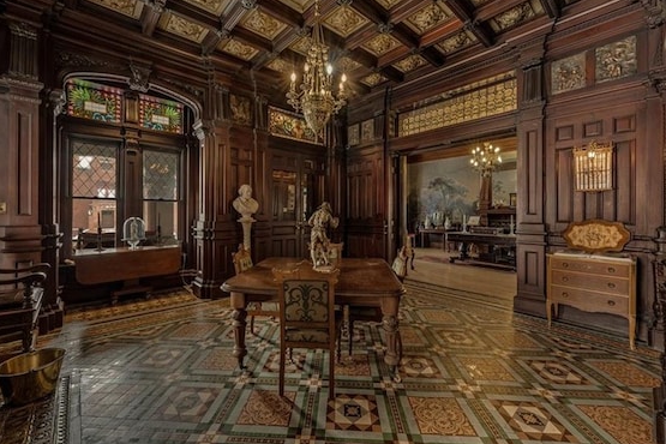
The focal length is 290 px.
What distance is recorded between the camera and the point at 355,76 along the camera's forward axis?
18.9 ft

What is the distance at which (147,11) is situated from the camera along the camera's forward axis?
12.5 feet

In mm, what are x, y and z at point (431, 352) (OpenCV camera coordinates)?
(1039, 1381, 3193)

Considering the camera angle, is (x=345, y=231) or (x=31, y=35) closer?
(x=31, y=35)

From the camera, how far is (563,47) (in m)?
4.05

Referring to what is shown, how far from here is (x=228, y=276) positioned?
5.30 meters

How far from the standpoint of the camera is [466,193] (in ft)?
41.7

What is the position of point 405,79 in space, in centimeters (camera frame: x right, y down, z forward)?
(146, -293, 589)

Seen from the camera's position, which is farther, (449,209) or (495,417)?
(449,209)

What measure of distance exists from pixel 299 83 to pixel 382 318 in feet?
15.7

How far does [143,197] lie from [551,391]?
6684 mm

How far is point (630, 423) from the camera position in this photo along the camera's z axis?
86.4 inches

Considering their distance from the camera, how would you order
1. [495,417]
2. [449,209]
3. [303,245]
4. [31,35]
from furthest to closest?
[449,209], [303,245], [31,35], [495,417]

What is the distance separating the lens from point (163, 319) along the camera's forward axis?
4003 millimetres

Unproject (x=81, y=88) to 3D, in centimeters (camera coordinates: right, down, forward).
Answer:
(-449, -239, 488)

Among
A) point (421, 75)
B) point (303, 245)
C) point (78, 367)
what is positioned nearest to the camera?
point (78, 367)

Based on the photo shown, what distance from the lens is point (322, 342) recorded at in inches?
93.6

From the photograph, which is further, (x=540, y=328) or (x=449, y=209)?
(x=449, y=209)

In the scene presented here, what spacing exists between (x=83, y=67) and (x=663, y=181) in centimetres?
743

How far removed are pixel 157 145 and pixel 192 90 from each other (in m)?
1.54

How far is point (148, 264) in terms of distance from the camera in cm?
492

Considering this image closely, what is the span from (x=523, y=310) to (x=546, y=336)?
2.63 feet

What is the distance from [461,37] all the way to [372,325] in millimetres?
4658
